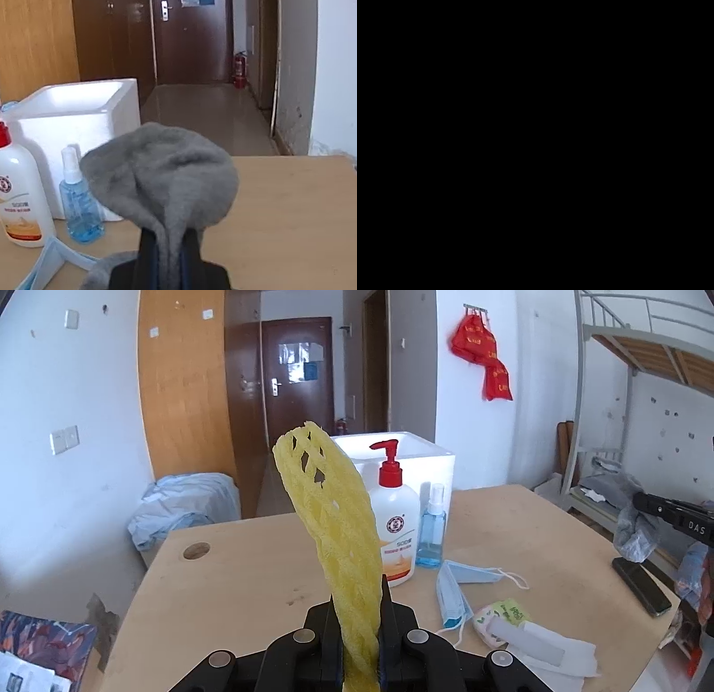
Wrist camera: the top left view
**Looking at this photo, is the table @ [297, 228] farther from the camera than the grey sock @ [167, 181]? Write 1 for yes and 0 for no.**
1

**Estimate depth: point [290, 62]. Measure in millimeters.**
1974

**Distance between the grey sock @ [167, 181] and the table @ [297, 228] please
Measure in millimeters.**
334

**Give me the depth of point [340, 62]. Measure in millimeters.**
1450

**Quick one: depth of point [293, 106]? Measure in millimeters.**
1949

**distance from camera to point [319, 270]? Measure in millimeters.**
327

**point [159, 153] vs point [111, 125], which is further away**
point [111, 125]

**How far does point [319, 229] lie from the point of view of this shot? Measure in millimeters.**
395

